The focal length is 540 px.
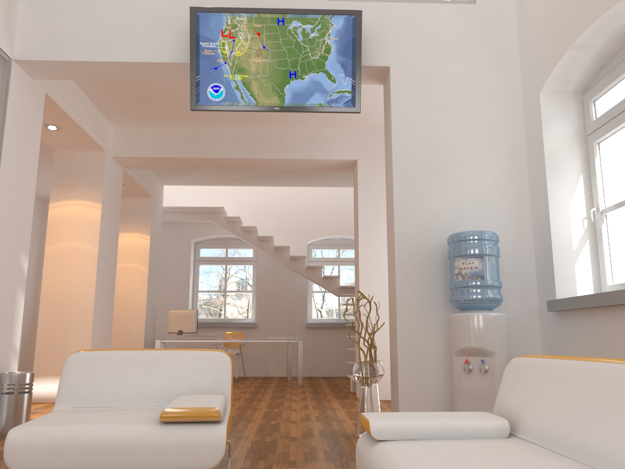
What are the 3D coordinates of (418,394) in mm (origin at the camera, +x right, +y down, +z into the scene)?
(801, 1212, 4094)

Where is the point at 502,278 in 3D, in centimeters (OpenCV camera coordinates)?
(150, 35, 428)

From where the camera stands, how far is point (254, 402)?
20.4 feet

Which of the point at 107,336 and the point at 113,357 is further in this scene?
the point at 107,336

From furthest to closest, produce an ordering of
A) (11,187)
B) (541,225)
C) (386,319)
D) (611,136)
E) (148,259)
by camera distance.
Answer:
(148,259) > (386,319) > (11,187) > (541,225) > (611,136)

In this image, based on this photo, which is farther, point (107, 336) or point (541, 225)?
point (107, 336)

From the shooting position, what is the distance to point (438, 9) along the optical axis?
471 cm

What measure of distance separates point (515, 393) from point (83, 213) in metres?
5.74

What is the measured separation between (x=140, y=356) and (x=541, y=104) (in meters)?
3.46

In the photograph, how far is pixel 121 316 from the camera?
8521mm

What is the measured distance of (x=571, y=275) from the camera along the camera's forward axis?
3990 mm

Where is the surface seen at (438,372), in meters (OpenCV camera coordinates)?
(0.96, 1.05, 4.13)

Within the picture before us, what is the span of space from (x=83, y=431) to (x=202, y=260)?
8771 millimetres

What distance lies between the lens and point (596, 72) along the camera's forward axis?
4058 millimetres

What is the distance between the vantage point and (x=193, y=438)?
2.33 meters

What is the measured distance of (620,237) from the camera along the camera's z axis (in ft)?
13.3

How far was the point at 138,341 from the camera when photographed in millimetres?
8455

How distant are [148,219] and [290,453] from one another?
20.2 ft

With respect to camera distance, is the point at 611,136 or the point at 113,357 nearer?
the point at 113,357

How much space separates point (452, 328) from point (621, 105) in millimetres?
1929

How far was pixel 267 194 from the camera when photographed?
1094cm

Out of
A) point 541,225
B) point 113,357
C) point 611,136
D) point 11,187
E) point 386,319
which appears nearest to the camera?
point 113,357

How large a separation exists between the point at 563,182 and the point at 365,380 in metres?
2.13
